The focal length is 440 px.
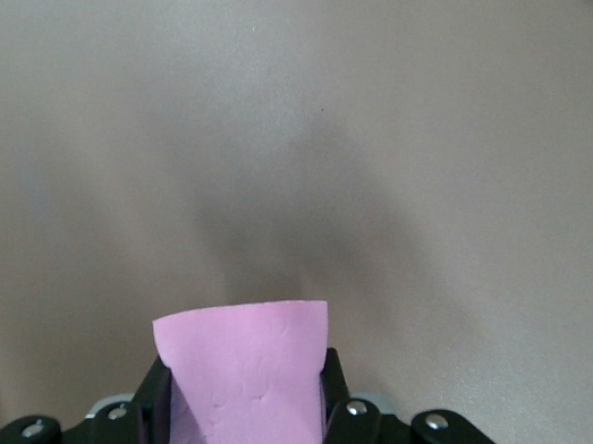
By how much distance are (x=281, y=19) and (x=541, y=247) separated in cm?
21.8

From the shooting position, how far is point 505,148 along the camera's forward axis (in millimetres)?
254

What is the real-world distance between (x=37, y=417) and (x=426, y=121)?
0.787ft

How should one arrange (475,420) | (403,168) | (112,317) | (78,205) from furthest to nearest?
1. (78,205)
2. (112,317)
3. (403,168)
4. (475,420)

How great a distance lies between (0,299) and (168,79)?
0.654 ft

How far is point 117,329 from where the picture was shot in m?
0.284

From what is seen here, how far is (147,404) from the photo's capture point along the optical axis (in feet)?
0.394

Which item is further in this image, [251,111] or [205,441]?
[251,111]

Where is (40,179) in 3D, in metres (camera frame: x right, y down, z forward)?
(-0.192, -0.032, 0.318)

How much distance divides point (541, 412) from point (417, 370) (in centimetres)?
6.2

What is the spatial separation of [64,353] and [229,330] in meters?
0.207

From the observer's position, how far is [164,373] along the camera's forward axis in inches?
5.42

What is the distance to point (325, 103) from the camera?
282mm

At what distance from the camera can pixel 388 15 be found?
283mm

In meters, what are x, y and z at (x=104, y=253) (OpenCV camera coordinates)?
(-0.131, 0.021, 0.296)

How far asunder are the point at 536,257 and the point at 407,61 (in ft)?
0.454

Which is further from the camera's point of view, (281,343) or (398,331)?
(398,331)

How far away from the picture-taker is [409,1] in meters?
0.282

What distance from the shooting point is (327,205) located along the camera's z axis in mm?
270

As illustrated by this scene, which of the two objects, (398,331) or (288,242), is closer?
(398,331)

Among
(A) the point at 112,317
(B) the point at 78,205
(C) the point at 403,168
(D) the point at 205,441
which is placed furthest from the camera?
(B) the point at 78,205

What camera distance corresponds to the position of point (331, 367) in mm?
143

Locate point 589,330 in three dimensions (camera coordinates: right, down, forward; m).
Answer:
(0.150, 0.055, 0.231)
